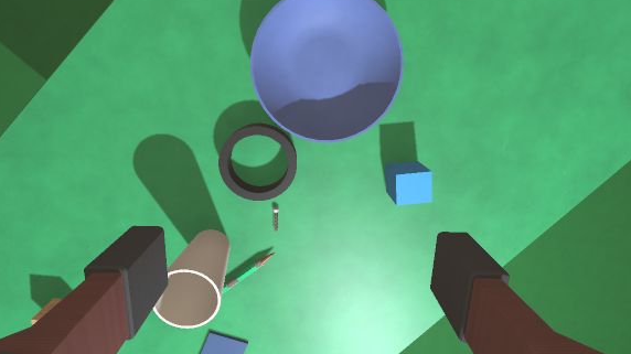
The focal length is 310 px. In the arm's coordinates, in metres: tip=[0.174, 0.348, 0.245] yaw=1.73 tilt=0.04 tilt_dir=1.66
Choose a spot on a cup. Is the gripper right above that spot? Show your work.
Cup: pixel (192, 290)
Where the gripper would land: (296, 117)
Offset right in the picture ≈ -0.126 m
Offset up in the picture ≈ -0.217 m
Picture right, in the arm's axes = (cos(yaw), sin(yaw)) = (cos(1.73), sin(1.73)) = (-0.159, 0.987)
Picture up, in the arm's axes = (-sin(yaw), cos(yaw)) = (-0.987, -0.159)
Move = offset right × picture right + offset up × picture up = -0.126 × (-0.159, 0.987) + (-0.217) × (-0.987, -0.159) = (0.234, -0.090) m
New position = tip + move = (0.174, 0.348) + (0.234, -0.090) = (0.408, 0.258) m
Distance to move = √(0.234² + (-0.090)²) = 0.251 m
Lined up (within 0.02 m)? 0.251 ≥ 0.02, so no
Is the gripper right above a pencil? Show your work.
Pencil: pixel (246, 272)
Where the gripper would land: (296, 117)
Offset right in the picture ≈ -0.067 m
Offset up in the picture ≈ -0.225 m
Picture right, in the arm's axes = (cos(yaw), sin(yaw)) = (cos(1.73), sin(1.73)) = (-0.159, 0.987)
Picture up, in the arm's axes = (-sin(yaw), cos(yaw)) = (-0.987, -0.159)
Move = offset right × picture right + offset up × picture up = -0.067 × (-0.159, 0.987) + (-0.225) × (-0.987, -0.159) = (0.233, -0.030) m
New position = tip + move = (0.174, 0.348) + (0.233, -0.030) = (0.407, 0.318) m
Distance to move = √(0.233² + (-0.030)²) = 0.235 m
Lined up (within 0.02 m)? 0.235 ≥ 0.02, so no
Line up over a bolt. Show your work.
Bolt: pixel (276, 217)
Where the gripper would land: (296, 117)
Offset right in the picture ≈ -0.025 m
Offset up in the picture ≈ -0.143 m
Picture right, in the arm's axes = (cos(yaw), sin(yaw)) = (cos(1.73), sin(1.73)) = (-0.159, 0.987)
Picture up, in the arm's axes = (-sin(yaw), cos(yaw)) = (-0.987, -0.159)
Move = offset right × picture right + offset up × picture up = -0.025 × (-0.159, 0.987) + (-0.143) × (-0.987, -0.159) = (0.145, -0.002) m
New position = tip + move = (0.174, 0.348) + (0.145, -0.002) = (0.319, 0.346) m
Distance to move = √(0.145² + (-0.002)²) = 0.145 m
Lined up before the move (within 0.02 m)? 0.145 ≥ 0.02, so no
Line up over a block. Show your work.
Block: pixel (408, 182)
Where the gripper would land: (296, 117)
Offset right in the picture ≈ 0.140 m
Offset up in the picture ≈ -0.074 m
Picture right, in the arm's axes = (cos(yaw), sin(yaw)) = (cos(1.73), sin(1.73)) = (-0.159, 0.987)
Picture up, in the arm's axes = (-sin(yaw), cos(yaw)) = (-0.987, -0.159)
Move = offset right × picture right + offset up × picture up = 0.140 × (-0.159, 0.987) + (-0.074) × (-0.987, -0.159) = (0.051, 0.150) m
New position = tip + move = (0.174, 0.348) + (0.051, 0.150) = (0.225, 0.498) m
Distance to move = √(0.051² + 0.150²) = 0.158 m
Lined up before the move (within 0.02 m)? 0.158 ≥ 0.02, so no
